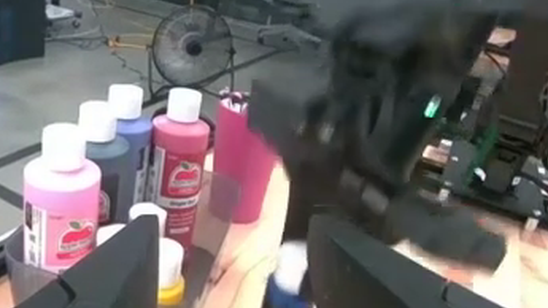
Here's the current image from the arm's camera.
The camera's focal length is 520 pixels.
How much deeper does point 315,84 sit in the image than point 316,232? 15.9 centimetres.
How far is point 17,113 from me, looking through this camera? 267.0 centimetres.
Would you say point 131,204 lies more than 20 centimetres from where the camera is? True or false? True.
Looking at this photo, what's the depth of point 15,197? 194.7 centimetres.
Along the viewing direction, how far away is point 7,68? 323.8 centimetres.
